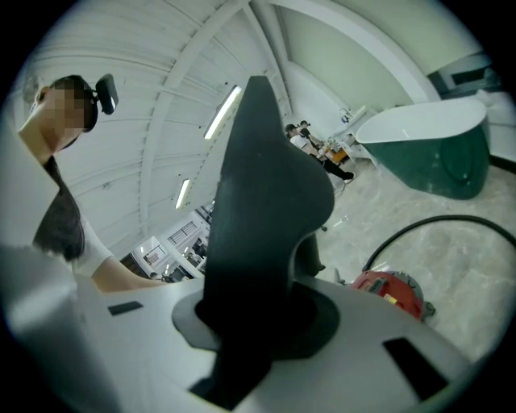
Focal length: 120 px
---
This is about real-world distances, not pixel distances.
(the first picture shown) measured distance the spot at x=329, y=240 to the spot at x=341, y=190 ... 1.10 m
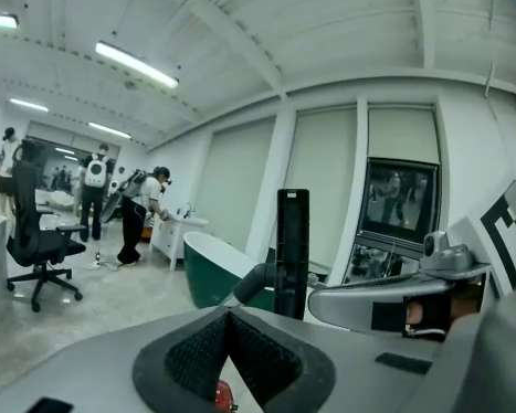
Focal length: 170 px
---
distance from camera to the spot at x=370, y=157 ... 1.62 m
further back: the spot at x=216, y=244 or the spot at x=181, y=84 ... the spot at x=181, y=84
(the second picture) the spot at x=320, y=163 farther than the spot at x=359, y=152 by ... 0.38 m
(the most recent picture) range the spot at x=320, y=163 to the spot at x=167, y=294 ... 2.20 m
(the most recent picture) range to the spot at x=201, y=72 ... 2.03 m
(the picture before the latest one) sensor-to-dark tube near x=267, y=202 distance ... 0.08 m
